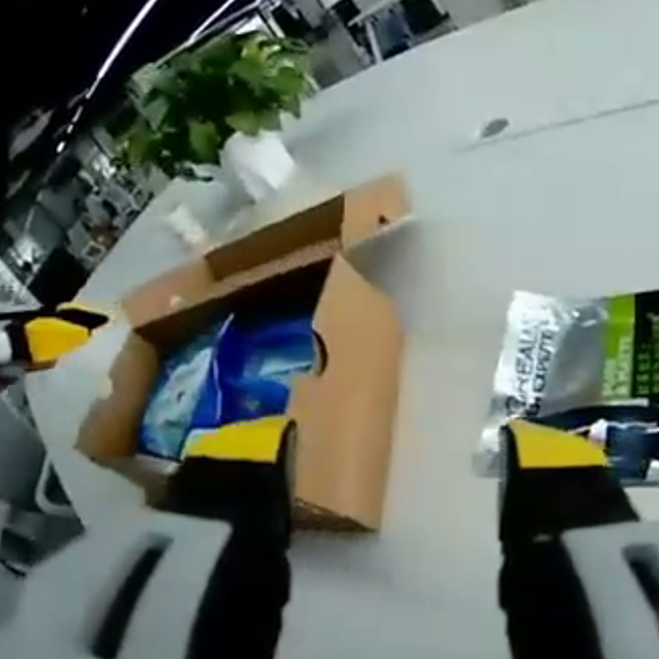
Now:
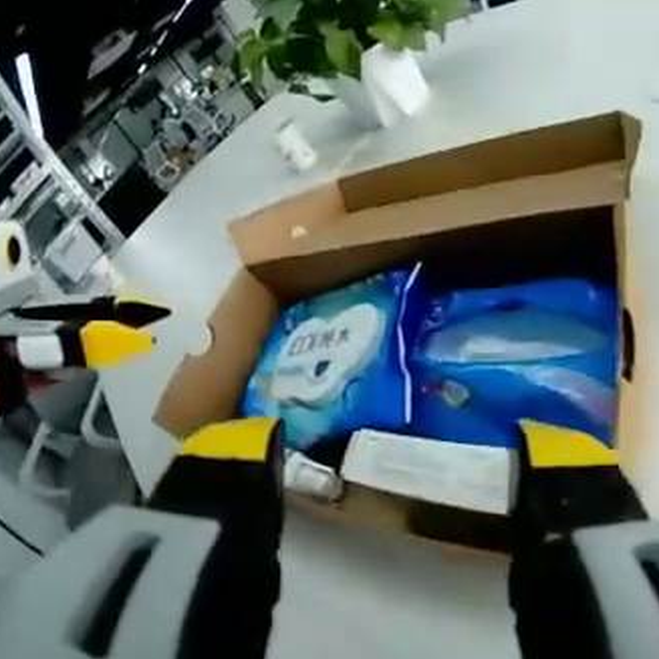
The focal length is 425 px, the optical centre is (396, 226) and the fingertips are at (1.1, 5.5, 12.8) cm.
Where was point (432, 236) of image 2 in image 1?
[233, 294]
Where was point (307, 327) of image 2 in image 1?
[178, 370]
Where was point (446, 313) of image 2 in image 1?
[251, 347]
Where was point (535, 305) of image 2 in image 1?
[301, 334]
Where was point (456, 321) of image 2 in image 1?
[258, 352]
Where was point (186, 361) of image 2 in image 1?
[96, 403]
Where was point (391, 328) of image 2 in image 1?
[212, 361]
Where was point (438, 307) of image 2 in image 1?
[247, 344]
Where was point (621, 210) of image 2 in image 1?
[334, 261]
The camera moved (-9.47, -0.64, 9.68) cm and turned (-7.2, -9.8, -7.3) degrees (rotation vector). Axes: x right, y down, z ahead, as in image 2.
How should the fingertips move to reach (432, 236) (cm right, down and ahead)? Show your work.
In image 1: (233, 294)
Lens distortion: too large to triangulate
Depth ~ 23.9 cm
Right of the camera = (x - centre x) * depth / focal length = (432 - 396) * 23.9 / 425 = 2.0 cm
Down from the camera = (y - centre y) * depth / focal length = (236 - 226) * 23.9 / 425 = 0.6 cm
Offset = (right, down, depth) - fingertips = (2.0, 0.6, 23.9) - (1.1, 5.5, 12.8) = (0.9, -4.9, 11.1) cm
Between the fingers? no
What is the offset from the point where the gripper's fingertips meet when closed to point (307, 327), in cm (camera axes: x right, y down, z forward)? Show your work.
In image 1: (178, 370)
Lens distortion: too large to triangulate
Depth ~ 30.7 cm
Right of the camera ~ -6.7 cm
Down from the camera ~ 7.5 cm
Offset = (right, down, depth) - fingertips = (-6.7, 7.5, 30.7) - (1.1, 5.5, 12.8) = (-7.8, 2.0, 17.9) cm
Between the fingers? no
